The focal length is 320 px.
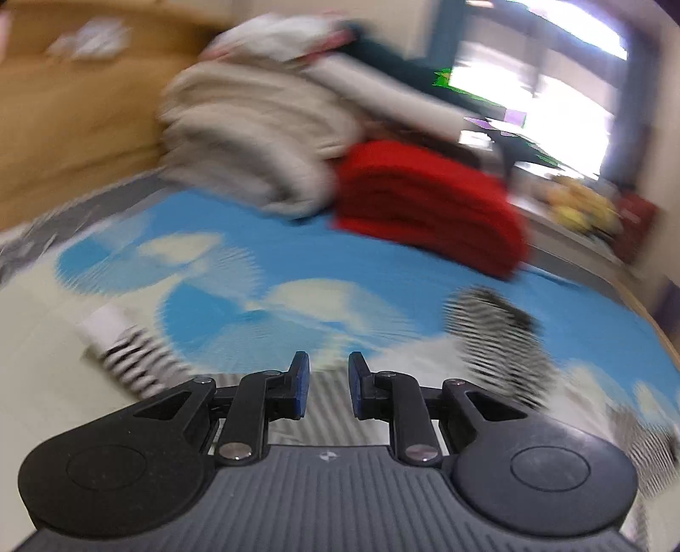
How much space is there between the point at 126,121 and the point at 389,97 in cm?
76.7

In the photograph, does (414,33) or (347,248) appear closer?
(347,248)

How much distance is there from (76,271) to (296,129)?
627 millimetres

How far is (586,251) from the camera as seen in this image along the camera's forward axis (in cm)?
109.2

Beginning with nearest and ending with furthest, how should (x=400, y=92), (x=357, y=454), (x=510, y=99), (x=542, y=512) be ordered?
(x=542, y=512) < (x=357, y=454) < (x=400, y=92) < (x=510, y=99)

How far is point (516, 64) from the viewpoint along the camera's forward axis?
140.8cm

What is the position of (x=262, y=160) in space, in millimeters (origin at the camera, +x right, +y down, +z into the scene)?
(-172, -311, 751)

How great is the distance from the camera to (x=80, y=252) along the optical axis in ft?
1.743

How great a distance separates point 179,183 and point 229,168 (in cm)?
20.2

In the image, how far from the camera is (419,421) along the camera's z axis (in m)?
0.072

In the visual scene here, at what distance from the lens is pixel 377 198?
2.412 ft

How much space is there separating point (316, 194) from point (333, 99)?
0.283 meters

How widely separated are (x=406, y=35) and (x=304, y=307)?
1.182 metres

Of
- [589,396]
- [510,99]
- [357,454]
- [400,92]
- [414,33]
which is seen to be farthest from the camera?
[510,99]

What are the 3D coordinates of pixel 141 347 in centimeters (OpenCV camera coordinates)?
(-27.3, 9.4, 39.3)

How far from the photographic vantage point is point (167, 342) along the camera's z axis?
41.7cm

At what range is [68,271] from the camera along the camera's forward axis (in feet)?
1.540

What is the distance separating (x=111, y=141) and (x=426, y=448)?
1.007 m

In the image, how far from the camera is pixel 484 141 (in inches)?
31.36

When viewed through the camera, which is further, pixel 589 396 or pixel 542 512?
pixel 589 396

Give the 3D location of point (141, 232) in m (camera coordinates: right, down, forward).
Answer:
(-0.460, -0.124, 0.666)

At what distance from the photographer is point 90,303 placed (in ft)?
1.396
